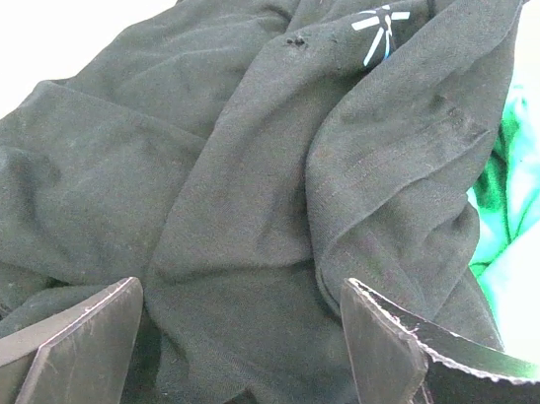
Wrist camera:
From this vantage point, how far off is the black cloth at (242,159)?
16.3cm

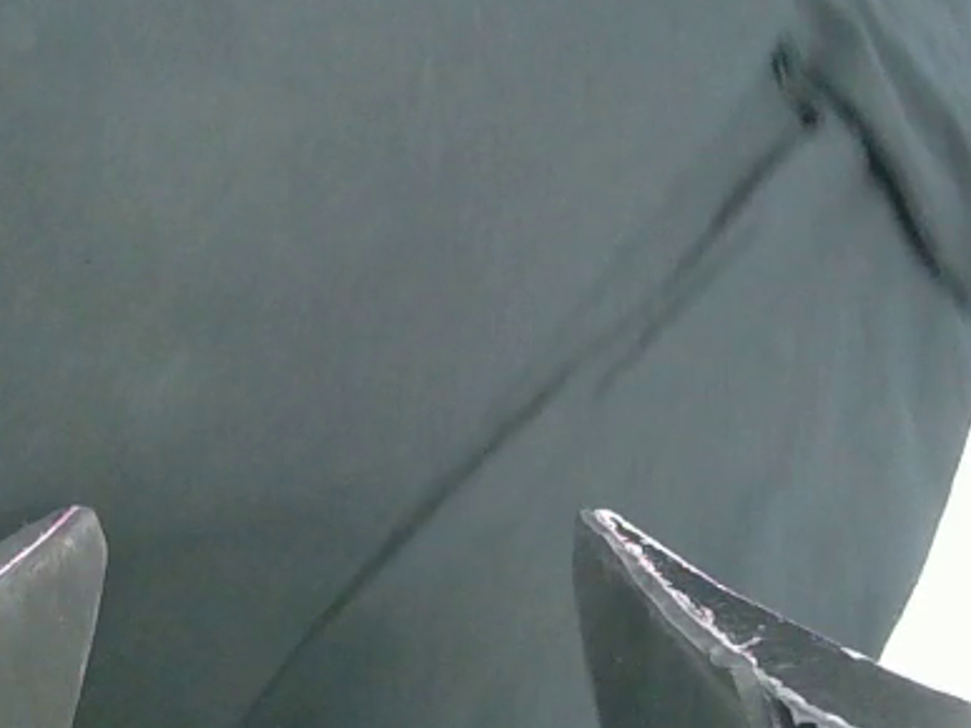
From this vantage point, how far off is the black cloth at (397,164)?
19.7cm

